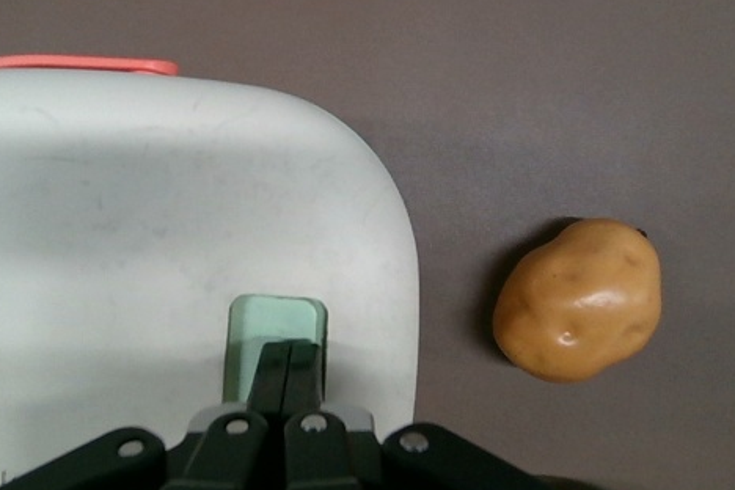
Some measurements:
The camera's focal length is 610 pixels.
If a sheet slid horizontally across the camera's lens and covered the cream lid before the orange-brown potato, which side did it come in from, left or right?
left

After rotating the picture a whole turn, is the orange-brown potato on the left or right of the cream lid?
right

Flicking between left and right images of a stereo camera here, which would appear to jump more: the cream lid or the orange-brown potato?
the cream lid

